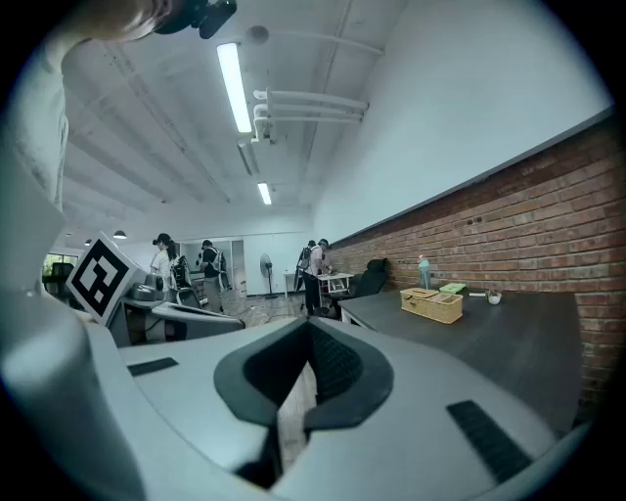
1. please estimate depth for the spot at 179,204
14.4 ft.
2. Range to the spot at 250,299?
14.4 ft.
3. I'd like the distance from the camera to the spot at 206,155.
8.0 ft.
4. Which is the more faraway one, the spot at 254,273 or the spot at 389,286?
The spot at 254,273.
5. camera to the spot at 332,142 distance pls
7.8 ft.
